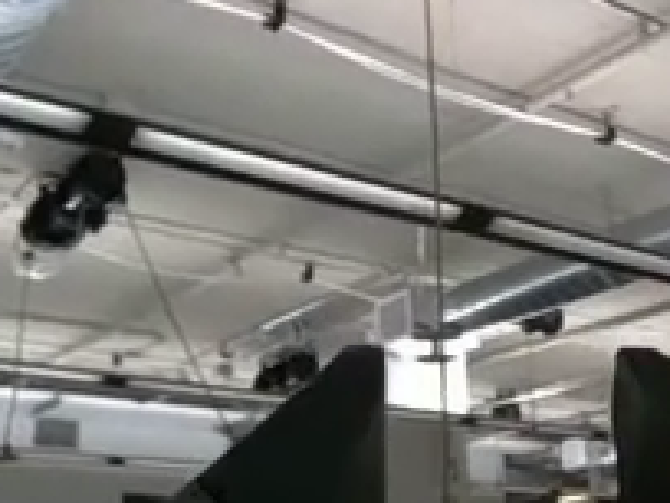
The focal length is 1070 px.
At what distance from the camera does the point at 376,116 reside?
3.816 m

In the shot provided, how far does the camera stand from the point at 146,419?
220.48 inches

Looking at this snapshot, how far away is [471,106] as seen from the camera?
3.705 metres

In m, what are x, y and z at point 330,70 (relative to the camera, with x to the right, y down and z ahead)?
(-0.012, -0.607, 3.554)

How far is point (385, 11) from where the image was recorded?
127.55 inches

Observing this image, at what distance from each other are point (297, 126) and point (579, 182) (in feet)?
3.877

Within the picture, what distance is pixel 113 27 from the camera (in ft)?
11.047

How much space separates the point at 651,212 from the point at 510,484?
6.688 feet

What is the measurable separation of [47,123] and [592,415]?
146.12 inches

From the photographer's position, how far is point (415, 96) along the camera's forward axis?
3693mm

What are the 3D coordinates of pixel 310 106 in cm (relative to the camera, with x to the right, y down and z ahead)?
(-8.1, -51.2, 375.7)

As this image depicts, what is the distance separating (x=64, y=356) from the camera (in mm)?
5478

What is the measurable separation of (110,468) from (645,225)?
2.938m

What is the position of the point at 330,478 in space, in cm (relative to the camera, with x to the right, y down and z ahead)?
(0.0, 1.6, 7.6)

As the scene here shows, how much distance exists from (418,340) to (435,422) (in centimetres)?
46.7

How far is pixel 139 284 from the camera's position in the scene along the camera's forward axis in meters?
5.039

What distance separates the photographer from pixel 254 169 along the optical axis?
319.0 centimetres
